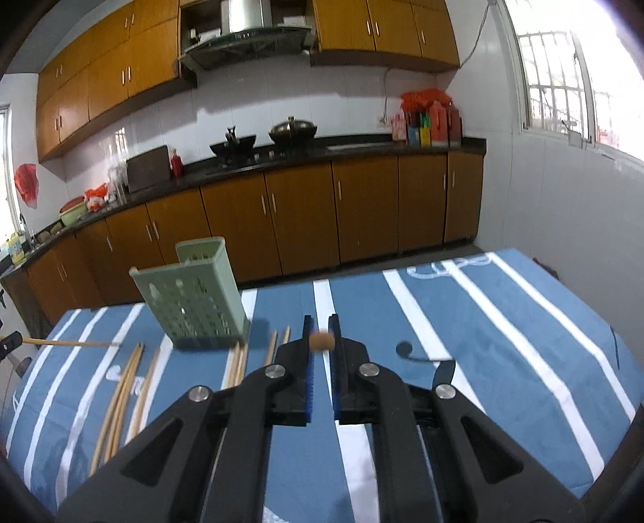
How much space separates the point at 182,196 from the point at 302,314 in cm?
123.2

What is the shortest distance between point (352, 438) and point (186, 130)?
2.063m

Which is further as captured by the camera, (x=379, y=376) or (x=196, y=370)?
(x=196, y=370)

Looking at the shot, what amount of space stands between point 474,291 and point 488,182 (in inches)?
62.65

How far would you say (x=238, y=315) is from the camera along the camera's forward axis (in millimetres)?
318

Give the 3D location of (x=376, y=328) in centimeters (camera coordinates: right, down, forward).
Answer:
(7.9, 9.3, 33.5)

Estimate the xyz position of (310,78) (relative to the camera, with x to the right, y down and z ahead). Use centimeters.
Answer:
(-8.0, -140.2, 150.3)

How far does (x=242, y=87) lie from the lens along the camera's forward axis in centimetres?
144.5

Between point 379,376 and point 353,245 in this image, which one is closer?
point 379,376

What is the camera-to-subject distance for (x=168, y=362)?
0.969 feet

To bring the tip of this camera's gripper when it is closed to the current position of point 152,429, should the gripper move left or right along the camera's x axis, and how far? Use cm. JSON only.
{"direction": "left", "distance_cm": 4.6}

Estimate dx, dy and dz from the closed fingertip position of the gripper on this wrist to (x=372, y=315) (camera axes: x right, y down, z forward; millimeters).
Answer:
(76, 43, 230)

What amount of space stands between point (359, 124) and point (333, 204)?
0.843m

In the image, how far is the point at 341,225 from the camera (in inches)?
59.04

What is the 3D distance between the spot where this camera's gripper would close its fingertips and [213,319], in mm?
222

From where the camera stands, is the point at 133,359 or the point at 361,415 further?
the point at 133,359

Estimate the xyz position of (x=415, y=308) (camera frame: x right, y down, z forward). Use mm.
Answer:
(147, 72, 362)

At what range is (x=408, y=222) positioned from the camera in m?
1.566

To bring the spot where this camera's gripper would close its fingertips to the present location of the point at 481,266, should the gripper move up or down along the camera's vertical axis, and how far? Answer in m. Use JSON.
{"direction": "up", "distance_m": 0.029}

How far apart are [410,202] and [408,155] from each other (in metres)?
0.308

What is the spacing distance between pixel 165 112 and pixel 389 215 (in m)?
1.882

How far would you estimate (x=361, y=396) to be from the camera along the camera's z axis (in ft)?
0.220

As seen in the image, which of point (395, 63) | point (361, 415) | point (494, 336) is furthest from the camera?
point (395, 63)

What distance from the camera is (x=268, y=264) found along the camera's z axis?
153.7 centimetres

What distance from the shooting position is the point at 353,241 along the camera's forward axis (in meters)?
1.570

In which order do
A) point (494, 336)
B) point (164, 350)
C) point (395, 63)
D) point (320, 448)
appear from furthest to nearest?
point (395, 63), point (164, 350), point (494, 336), point (320, 448)

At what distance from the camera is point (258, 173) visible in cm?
126.6
